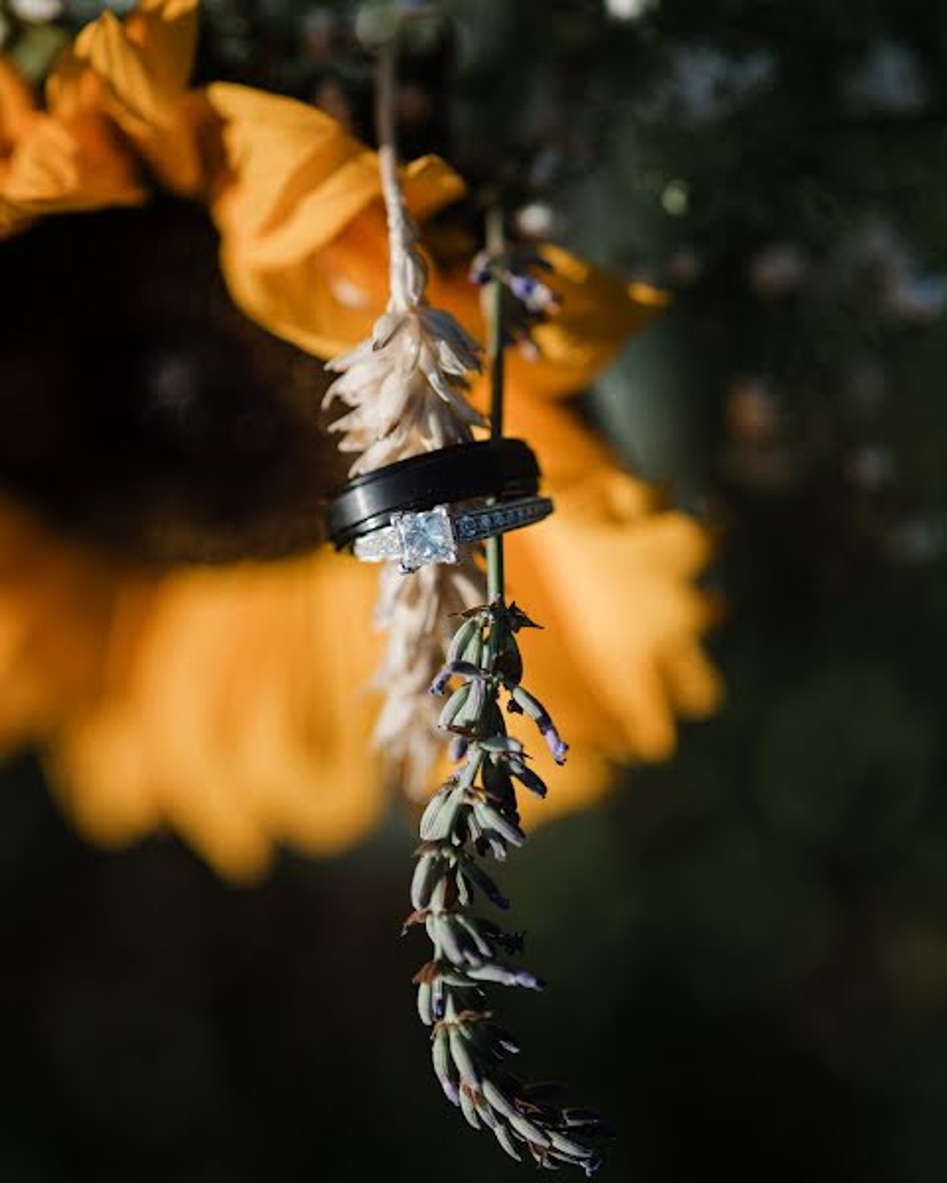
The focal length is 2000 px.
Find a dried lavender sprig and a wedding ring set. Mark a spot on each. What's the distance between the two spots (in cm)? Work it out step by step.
Dried lavender sprig: at (454, 894), depth ≈ 17.9 cm
Wedding ring set: at (438, 503), depth ≈ 18.9 cm
Gap in the image plane ≈ 3.6 cm
Depth gap = 18.9 - 17.9 = 1.0 cm
Total distance = √(gap in the image plane² + depth gap²) = √(3.6² + 1.0²) = 3.7 cm
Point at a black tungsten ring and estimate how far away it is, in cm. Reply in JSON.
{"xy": [433, 484], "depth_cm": 18.9}
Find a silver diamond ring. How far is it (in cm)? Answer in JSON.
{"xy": [446, 531], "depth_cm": 18.5}
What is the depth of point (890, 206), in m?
0.26
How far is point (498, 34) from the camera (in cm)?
24.2
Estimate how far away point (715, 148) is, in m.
0.25
